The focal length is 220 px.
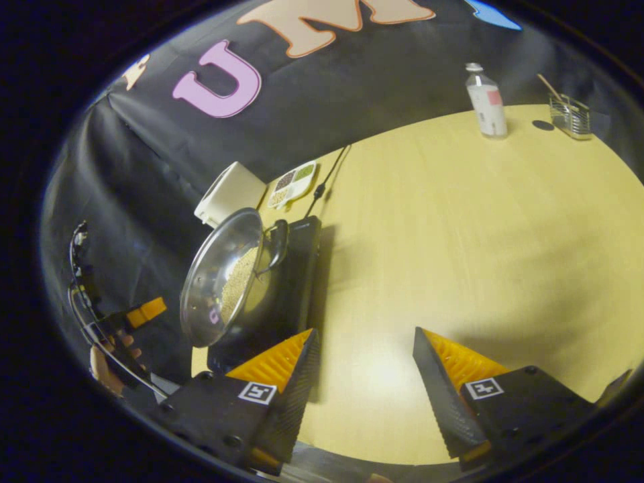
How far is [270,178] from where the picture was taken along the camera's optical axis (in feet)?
2.223

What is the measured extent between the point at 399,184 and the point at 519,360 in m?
0.367

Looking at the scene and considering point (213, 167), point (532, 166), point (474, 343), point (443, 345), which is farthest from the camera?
point (213, 167)

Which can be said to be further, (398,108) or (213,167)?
(213,167)

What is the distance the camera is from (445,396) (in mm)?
58

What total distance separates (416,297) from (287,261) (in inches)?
7.83

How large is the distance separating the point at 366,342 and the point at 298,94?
0.606 metres

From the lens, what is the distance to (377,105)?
0.429 m

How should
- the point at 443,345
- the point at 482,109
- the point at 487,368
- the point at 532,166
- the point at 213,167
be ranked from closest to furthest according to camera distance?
the point at 487,368 → the point at 443,345 → the point at 532,166 → the point at 482,109 → the point at 213,167

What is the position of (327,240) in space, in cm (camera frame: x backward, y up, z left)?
(-39.6, 0.2, -0.9)

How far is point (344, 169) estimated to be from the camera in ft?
1.649

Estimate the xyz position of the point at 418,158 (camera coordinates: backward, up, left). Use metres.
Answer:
(-0.374, 0.196, -0.189)

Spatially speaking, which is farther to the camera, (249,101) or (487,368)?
(249,101)

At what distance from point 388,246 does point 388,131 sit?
41.2 cm

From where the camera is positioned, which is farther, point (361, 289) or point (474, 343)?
point (361, 289)

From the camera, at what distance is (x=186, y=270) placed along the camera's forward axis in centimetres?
68.7

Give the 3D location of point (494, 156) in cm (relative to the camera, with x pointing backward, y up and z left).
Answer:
(-26.5, 18.2, -29.8)

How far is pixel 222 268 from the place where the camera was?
0.402 metres

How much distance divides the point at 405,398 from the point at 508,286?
191mm

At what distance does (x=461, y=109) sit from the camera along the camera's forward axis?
1.217ft

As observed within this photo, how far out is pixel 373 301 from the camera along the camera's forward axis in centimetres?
27.1

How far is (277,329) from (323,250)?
0.181 metres

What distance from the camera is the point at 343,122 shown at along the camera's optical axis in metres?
0.492
